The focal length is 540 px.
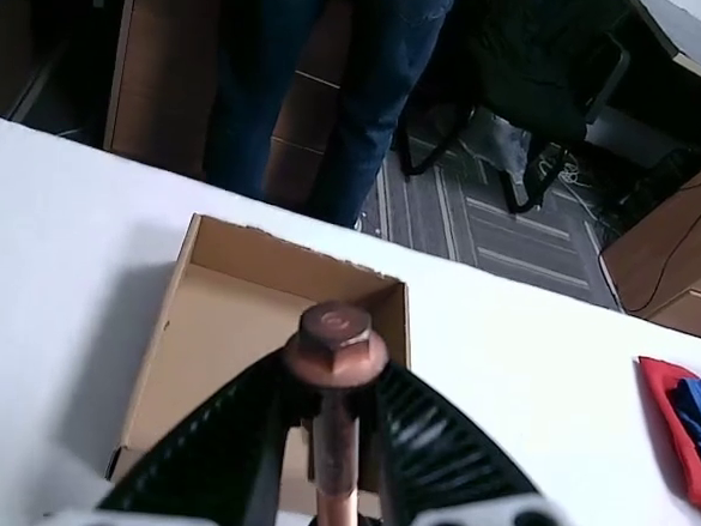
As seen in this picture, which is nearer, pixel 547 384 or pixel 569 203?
pixel 547 384

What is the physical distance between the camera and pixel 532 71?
184.3cm

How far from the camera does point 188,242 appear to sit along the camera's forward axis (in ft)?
1.163

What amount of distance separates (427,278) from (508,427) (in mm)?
146

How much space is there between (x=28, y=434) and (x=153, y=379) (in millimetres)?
72

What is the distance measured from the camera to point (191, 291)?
386 millimetres

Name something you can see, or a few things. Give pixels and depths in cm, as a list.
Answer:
- copper bolt [333, 339]: 11.4 cm

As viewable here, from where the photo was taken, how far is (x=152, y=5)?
1.141 metres

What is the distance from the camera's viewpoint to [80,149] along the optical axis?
1.384 ft

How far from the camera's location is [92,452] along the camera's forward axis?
296mm

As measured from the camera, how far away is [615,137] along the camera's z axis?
239.2cm

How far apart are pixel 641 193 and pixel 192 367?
2435 millimetres

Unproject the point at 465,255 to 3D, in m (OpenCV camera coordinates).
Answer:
(0.378, -0.023, 1.773)

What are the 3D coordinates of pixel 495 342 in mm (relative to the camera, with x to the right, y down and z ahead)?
(131, 71, 487)

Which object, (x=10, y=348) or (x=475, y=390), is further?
(x=475, y=390)

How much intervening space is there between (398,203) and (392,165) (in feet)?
0.614

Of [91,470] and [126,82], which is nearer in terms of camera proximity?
[91,470]

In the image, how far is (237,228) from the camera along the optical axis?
373 mm
